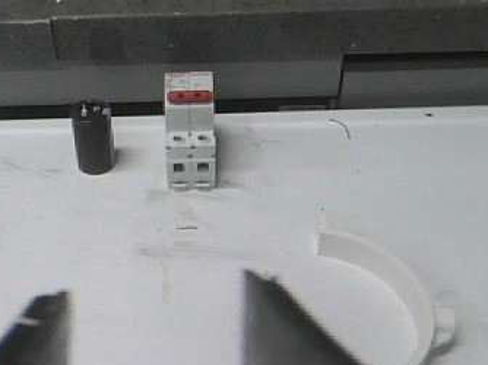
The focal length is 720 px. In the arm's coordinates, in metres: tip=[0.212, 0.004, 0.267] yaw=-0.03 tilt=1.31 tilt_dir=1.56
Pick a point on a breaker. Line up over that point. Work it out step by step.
Breaker: pixel (187, 91)
Spot straight below the gripper: below the image
Error right in the image ≈ 0.011 m
Error up in the image ≈ 0.353 m
Image right, in the arm's axes = (cos(yaw), sin(yaw)) = (cos(-0.03), sin(-0.03)) = (1.000, -0.030)
Image up, in the arm's axes = (-sin(yaw), cos(yaw)) = (0.030, 1.000)
Move = error right · image right + error up · image up = 0.011 · (1.000, -0.030) + 0.353 · (0.030, 1.000) = (0.022, 0.353) m
Goal = tip + move = (0.212, 0.004) + (0.022, 0.353) = (0.234, 0.357) m
Distance to move = √(0.022² + 0.353²) = 0.354 m
Lined up before the move (within 0.02 m)? 0.354 ≥ 0.02, so no
